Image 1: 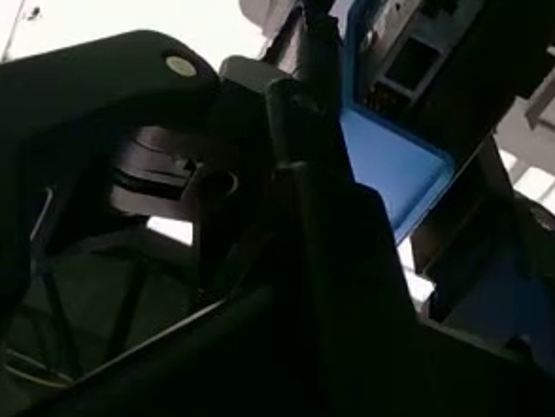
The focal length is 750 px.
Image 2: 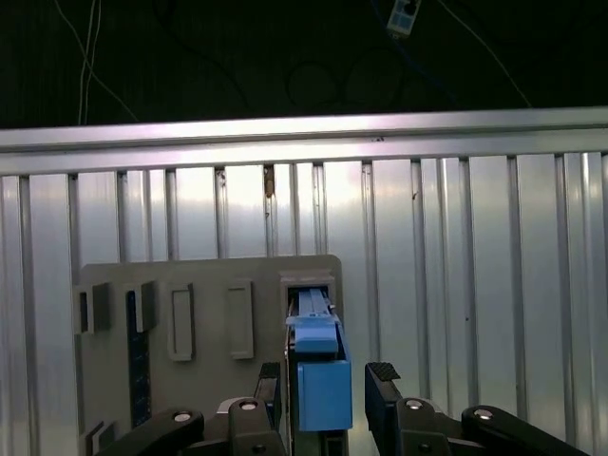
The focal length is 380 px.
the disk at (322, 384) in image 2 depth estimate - 15 cm
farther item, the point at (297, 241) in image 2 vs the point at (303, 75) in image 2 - the point at (303, 75) in image 2
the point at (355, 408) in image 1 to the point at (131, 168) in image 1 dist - 5 cm
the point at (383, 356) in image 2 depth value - 30 cm
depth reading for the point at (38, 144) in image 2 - 30 cm
